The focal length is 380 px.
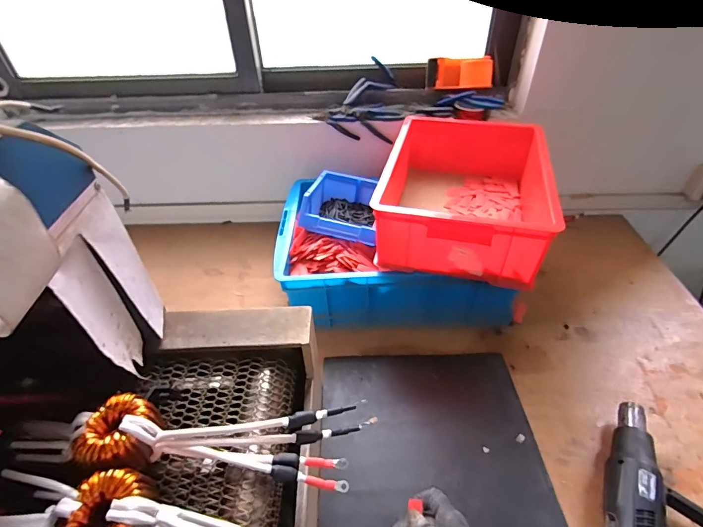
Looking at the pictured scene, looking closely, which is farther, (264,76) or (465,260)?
(264,76)

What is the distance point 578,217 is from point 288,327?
3.022 feet

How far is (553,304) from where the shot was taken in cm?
85.4

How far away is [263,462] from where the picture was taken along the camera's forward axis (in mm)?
442

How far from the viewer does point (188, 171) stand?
104.1cm

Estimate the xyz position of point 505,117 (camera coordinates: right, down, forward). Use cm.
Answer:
(37.6, -35.6, 93.5)

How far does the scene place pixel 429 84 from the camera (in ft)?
3.13

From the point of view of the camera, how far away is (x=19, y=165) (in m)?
0.34

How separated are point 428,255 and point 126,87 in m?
0.87

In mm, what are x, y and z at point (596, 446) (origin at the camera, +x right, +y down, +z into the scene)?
(400, 299, 628)

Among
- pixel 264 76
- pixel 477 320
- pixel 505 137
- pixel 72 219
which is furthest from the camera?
pixel 264 76

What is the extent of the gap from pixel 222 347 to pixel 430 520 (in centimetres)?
34.7

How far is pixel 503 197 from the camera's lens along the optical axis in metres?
0.86

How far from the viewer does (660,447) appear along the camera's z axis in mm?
632

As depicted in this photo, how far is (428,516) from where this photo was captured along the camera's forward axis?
1.563 feet

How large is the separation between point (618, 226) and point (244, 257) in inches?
40.26

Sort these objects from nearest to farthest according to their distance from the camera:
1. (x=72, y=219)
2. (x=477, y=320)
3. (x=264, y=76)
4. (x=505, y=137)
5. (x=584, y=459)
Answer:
1. (x=72, y=219)
2. (x=584, y=459)
3. (x=477, y=320)
4. (x=505, y=137)
5. (x=264, y=76)

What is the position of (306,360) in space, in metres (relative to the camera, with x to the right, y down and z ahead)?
(-0.066, 0.142, 0.563)

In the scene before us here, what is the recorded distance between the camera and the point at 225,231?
1.13m

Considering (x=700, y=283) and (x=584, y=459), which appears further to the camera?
(x=700, y=283)

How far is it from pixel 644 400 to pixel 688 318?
0.26 m

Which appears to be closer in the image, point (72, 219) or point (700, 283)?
point (72, 219)

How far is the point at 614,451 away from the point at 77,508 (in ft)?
2.29
